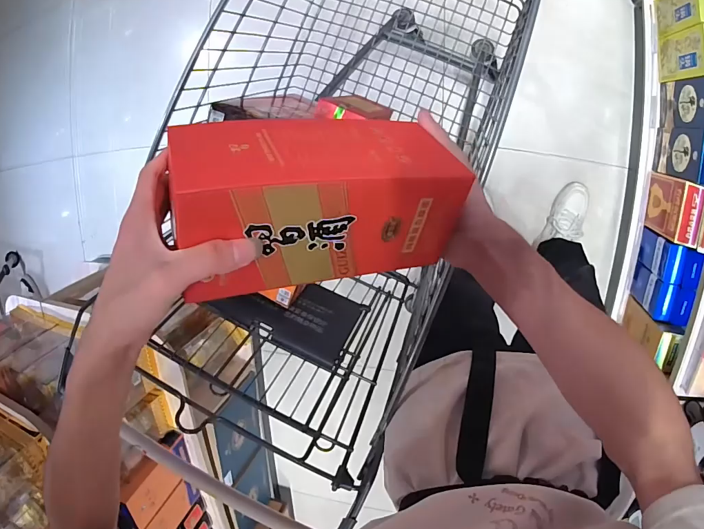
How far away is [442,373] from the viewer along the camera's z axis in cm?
51.9

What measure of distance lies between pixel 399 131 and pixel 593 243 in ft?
3.738

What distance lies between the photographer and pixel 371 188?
0.290m

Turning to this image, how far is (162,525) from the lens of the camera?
1.007 metres

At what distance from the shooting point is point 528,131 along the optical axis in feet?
4.153

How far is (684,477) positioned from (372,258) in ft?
1.038

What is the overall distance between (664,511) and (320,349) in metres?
0.537

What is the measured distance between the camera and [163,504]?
100.8 centimetres

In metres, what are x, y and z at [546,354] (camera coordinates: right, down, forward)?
(0.165, 0.074, 0.327)

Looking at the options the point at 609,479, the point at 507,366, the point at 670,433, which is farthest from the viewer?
the point at 507,366

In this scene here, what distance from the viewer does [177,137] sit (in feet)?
0.913

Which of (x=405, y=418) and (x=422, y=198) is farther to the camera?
(x=405, y=418)

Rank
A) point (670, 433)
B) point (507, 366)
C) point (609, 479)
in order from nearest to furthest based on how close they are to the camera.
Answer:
1. point (670, 433)
2. point (609, 479)
3. point (507, 366)

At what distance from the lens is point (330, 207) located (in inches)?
11.28

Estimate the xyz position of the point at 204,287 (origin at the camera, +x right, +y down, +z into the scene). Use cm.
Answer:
(-10.3, 1.5, 28.6)

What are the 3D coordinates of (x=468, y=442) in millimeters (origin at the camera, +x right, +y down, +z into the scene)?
(123, 186, 407)

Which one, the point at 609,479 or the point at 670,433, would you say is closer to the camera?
the point at 670,433

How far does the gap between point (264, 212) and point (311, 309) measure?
462 mm

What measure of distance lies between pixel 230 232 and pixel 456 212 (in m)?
0.185

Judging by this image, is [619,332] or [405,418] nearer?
[619,332]

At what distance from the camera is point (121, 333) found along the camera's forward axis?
0.256 metres

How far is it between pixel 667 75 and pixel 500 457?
108.0 cm

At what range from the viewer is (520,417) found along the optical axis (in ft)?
1.312
